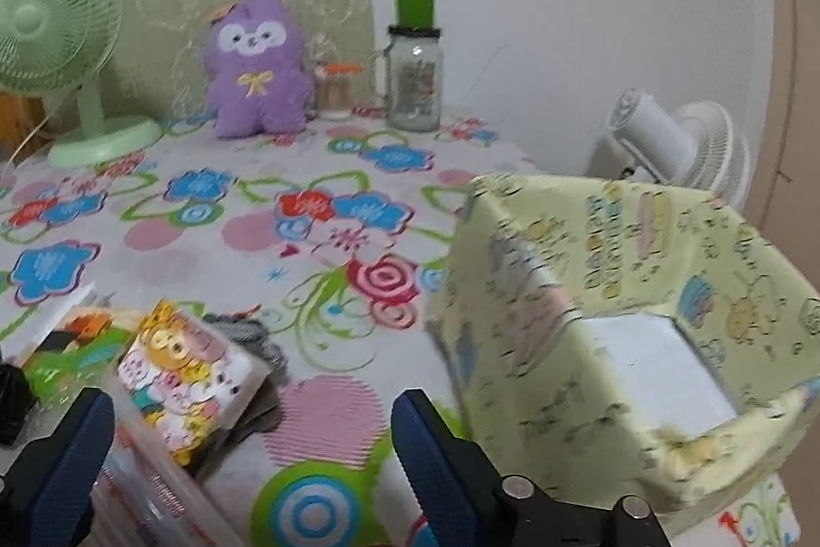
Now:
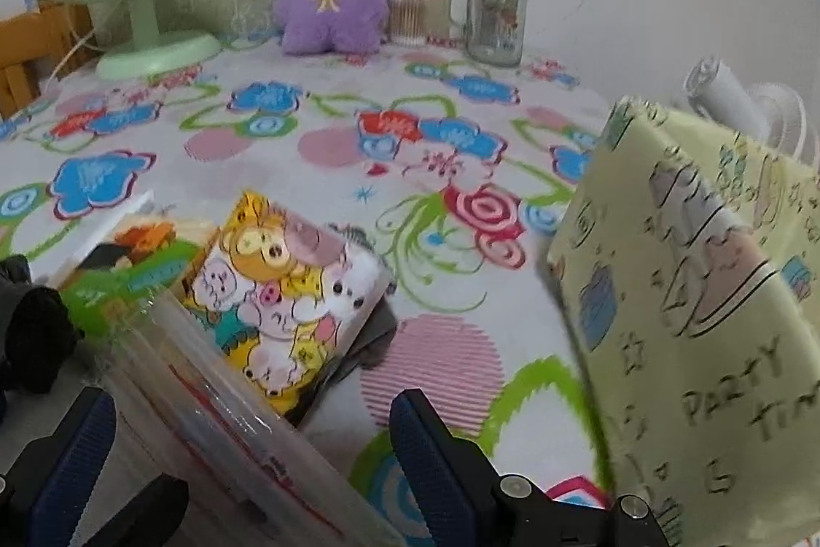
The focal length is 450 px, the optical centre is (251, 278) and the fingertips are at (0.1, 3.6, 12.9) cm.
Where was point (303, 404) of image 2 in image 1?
[196, 462]
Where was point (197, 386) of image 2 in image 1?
[124, 439]
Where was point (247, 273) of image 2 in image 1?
[157, 362]
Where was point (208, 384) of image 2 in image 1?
[131, 438]
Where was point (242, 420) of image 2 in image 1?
[155, 469]
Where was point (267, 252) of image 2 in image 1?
[171, 348]
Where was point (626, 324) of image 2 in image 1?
[481, 369]
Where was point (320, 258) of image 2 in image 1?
[210, 355]
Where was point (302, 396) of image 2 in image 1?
[193, 456]
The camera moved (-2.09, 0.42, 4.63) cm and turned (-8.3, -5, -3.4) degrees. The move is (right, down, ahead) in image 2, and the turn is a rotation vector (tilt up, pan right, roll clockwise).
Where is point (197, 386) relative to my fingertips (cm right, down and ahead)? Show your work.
In image 1: (124, 439)
Lens distortion: too large to triangulate
Estimated depth ≈ 11.1 cm
Right of the camera = (x − centre x) × depth ÷ focal length = (197 − 251) × 11.1 ÷ 450 = -1.3 cm
Down from the camera = (y − centre y) × depth ÷ focal length = (386 − 278) × 11.1 ÷ 450 = 2.7 cm
Offset = (right, down, depth) − fingertips = (-1.3, 2.7, 11.1) − (0.1, 3.6, 12.9) = (-1.4, -0.9, -1.8) cm
Would closing now pinch that exact spot? maybe
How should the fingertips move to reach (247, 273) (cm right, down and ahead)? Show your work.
In image 1: (157, 362)
Lens distortion: small
With the camera's turn undone = (157, 362) rotated by (8.3, 5, 3.4) degrees = (196, 291)
Shift in x = 196 − 247 = -51 px
Pixels from centre = 196 − 251 = -55 px
Depth = (focal length × move right − pixels from centre × move ahead) ÷ shift = (450 × (-2.09) − (-55) × 4.63) ÷ (-51) = (-940.5 − (-254.65)) ÷ (-51) = -685.85 ÷ (-51) = 13.4 cm
Right of the camera = (x − centre x) × depth ÷ focal length = (247 − 251) × 13.4 ÷ 450 = -0.1 cm
Down from the camera = (y − centre y) × depth ÷ focal length = (273 − 278) × 13.4 ÷ 450 = -0.1 cm
Offset = (right, down, depth) − fingertips = (-0.1, -0.1, 13.4) − (0.1, 3.6, 12.9) = (-0.2, -3.7, 0.5) cm
Would closing now pinch that exact spot? no
